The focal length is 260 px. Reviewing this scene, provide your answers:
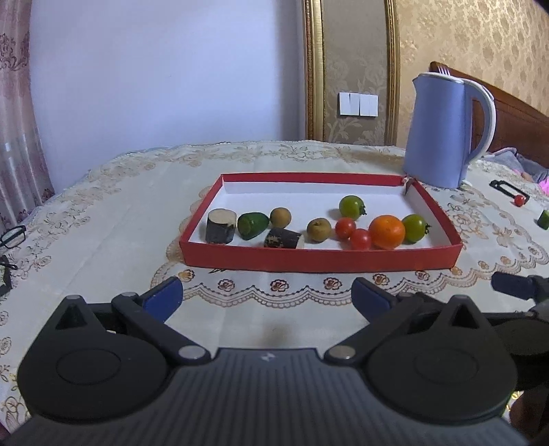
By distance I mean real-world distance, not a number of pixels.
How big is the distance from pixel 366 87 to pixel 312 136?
0.998ft

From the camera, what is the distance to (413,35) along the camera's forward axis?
792 mm

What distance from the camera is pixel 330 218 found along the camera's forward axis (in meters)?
0.341

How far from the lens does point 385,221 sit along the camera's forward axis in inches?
10.72

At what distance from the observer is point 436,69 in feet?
2.767

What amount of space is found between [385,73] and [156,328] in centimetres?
110.2

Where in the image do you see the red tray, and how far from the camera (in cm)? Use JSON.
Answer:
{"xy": [319, 259], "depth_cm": 24.1}

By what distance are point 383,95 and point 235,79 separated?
593 mm

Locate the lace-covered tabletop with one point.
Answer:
[103, 213]

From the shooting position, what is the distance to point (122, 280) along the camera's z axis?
24.6 cm

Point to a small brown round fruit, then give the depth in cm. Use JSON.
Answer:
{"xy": [280, 217], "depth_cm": 31.0}

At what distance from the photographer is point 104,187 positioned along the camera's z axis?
487 millimetres

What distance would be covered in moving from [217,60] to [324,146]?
55.1cm

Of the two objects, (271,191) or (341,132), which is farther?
(341,132)

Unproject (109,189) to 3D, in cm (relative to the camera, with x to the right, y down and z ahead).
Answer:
(-34.5, -6.0, 47.7)

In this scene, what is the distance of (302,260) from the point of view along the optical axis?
244 millimetres

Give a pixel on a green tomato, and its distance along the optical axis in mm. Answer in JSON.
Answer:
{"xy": [415, 227], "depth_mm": 272}

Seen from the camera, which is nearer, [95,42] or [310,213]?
[310,213]

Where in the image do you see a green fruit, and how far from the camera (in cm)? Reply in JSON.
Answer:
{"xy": [253, 225], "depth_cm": 30.1}

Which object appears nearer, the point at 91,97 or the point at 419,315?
the point at 419,315

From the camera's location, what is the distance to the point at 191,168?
545mm

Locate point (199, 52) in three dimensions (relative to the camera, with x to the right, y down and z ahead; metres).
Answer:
(-0.261, -0.625, 0.803)
